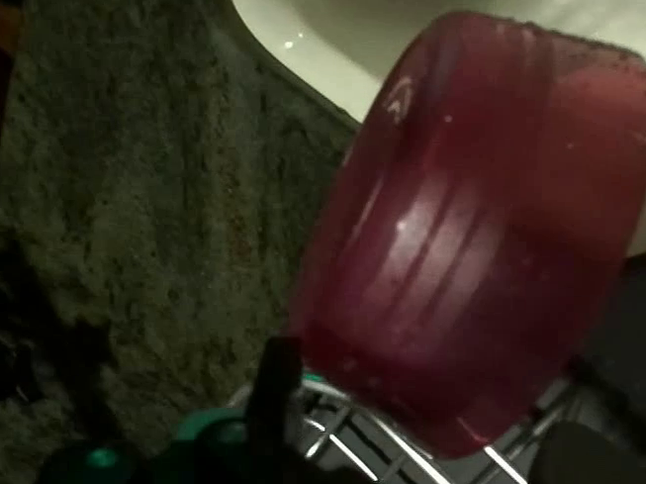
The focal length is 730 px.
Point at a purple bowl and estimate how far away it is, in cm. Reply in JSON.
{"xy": [480, 229], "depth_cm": 14.1}
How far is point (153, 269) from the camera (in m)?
0.427
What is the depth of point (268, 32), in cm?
35.9
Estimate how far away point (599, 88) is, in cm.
14.9
